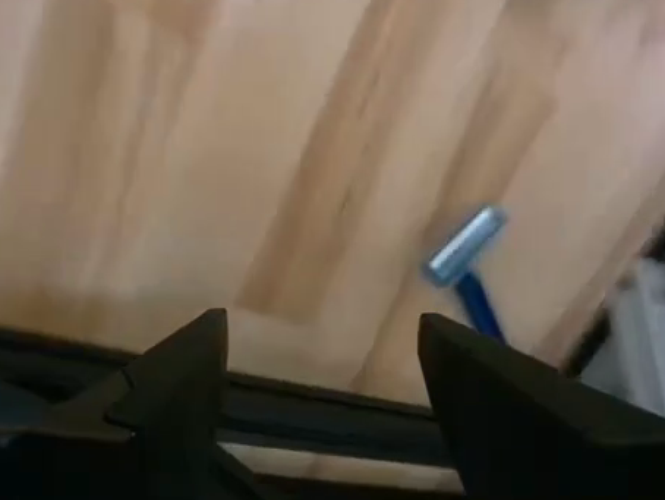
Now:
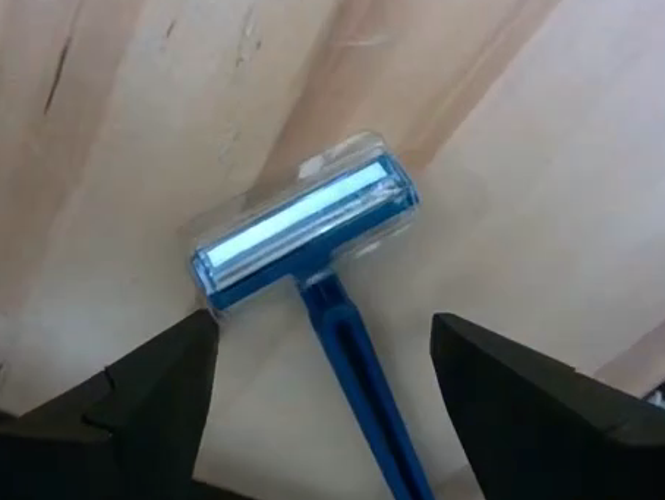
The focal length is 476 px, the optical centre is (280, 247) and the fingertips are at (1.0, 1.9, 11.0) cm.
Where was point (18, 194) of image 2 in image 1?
[321, 256]
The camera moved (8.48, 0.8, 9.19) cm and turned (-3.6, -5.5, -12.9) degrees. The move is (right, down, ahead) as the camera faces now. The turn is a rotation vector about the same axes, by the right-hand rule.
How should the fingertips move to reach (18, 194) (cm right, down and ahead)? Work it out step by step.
Same point in image 1: (321, 256)
Lens distortion: small
Without the rotation = (321, 256) rotated by (3.6, 5.5, 12.9) degrees = (367, 240)
Parallax in x = 367 - 18 = 349 px
Pixels from centre = 367 - 280 = 87 px
Depth = (focal length * move right - pixels from centre * move ahead) / parallax = (476 * 8.48 - 87 * 9.19) / 349 = (4036.48 - 799.53) / 349 = 3236.95 / 349 = 9.3 cm
Right of the camera = (x - centre x) * depth / focal length = (18 - 280) * 9.3 / 476 = -5.1 cm
Down from the camera = (y - centre y) * depth / focal length = (194 - 247) * 9.3 / 476 = -1.0 cm
Offset = (right, down, depth) - fingertips = (-5.1, -1.0, 9.3) - (1.0, 1.9, 11.0) = (-6.1, -2.9, -1.7) cm
Between the fingers? no
